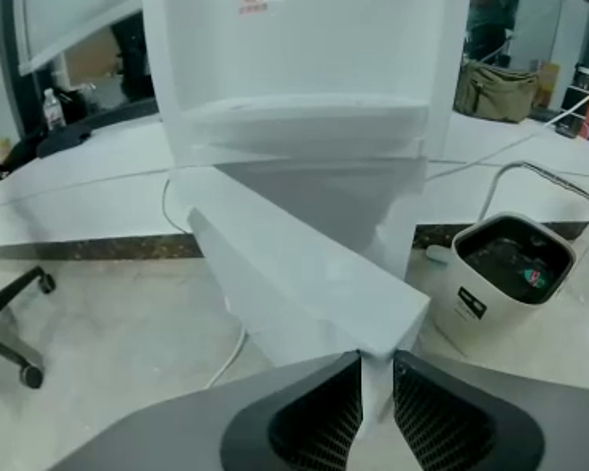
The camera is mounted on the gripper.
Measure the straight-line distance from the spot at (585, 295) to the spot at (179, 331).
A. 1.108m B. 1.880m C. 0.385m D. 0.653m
A
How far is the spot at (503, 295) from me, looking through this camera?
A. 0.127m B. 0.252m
B
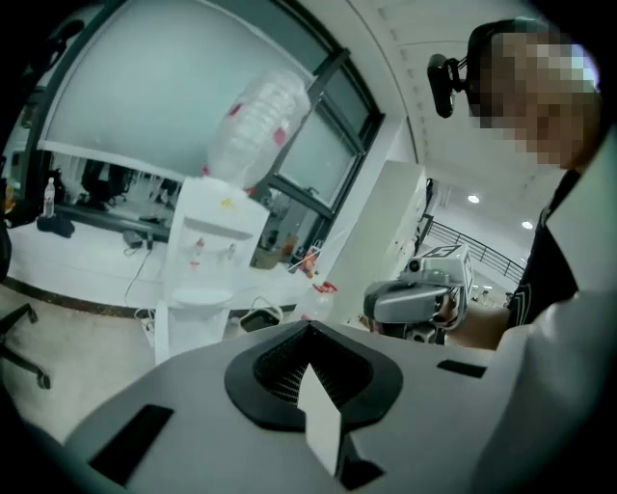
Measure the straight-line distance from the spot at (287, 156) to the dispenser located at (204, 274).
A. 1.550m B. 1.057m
B
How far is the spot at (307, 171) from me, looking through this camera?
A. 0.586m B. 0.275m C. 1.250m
C
